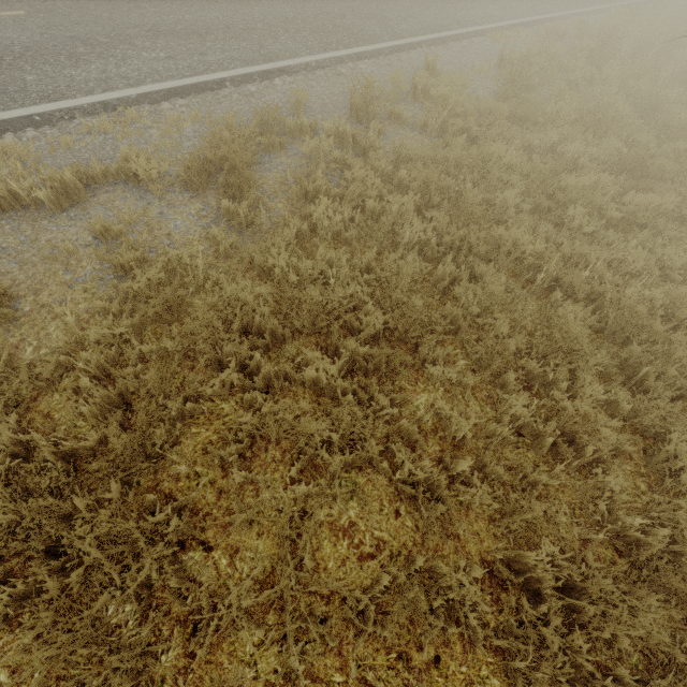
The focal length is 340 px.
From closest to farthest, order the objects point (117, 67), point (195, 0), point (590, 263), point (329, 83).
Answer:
point (590, 263), point (117, 67), point (329, 83), point (195, 0)

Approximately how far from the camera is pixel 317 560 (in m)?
2.74

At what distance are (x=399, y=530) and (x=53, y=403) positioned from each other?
11.0 ft

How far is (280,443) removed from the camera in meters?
3.21

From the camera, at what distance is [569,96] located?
7.16m

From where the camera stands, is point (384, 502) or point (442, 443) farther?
point (442, 443)

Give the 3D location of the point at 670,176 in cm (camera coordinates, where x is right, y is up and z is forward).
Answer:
(598, 306, 629)

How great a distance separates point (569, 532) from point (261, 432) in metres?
2.90

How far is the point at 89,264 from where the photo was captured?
391cm

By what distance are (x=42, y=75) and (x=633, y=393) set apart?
387 inches

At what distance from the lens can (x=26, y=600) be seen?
2352mm

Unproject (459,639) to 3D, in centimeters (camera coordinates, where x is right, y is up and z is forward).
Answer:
(87, -221, 257)

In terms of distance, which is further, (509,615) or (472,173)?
(472,173)

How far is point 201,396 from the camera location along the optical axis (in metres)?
3.33

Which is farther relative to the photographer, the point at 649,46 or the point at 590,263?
the point at 649,46

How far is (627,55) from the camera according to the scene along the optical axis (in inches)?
416

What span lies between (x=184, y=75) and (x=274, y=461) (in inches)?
283

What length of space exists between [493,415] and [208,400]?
9.57 ft

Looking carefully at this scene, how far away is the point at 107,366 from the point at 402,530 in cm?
312

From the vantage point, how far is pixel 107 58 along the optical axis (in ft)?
20.4

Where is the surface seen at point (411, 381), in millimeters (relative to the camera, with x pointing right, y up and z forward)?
(742, -415, 3740)

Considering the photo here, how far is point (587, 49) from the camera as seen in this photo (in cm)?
1011

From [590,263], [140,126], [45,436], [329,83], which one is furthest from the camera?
[329,83]
